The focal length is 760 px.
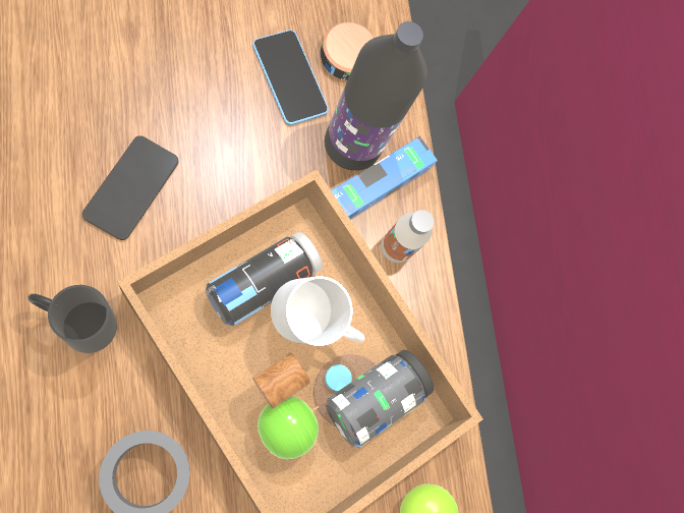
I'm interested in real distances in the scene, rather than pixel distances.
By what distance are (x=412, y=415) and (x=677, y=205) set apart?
20.38 inches

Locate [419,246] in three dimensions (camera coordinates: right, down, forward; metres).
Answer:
(0.105, -0.013, 1.017)

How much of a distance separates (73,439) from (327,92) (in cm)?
60.4

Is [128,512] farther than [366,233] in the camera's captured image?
No

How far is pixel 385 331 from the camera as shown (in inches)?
41.94

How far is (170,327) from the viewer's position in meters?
1.011

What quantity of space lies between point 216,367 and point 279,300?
14.0 cm

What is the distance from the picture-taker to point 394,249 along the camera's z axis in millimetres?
1053

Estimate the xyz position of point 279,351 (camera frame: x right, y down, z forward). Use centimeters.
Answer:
(-8.5, 13.0, 103.0)

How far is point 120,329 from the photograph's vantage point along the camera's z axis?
3.284 feet

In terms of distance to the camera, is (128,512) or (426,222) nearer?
(128,512)

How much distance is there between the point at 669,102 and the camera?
114.0 centimetres

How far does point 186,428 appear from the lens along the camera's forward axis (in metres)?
0.986

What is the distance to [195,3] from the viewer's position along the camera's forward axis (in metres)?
1.140

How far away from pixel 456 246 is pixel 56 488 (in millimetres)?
1185

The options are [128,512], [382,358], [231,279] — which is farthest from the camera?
[382,358]

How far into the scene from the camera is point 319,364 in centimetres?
103.6
